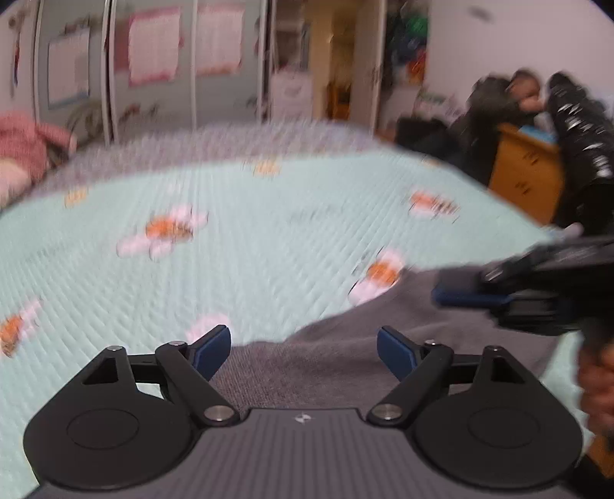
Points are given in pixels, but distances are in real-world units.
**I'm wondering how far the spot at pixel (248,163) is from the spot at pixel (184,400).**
about 81.3cm

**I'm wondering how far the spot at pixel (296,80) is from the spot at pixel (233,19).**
about 78.4cm

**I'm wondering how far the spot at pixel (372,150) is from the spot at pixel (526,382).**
about 106.3cm

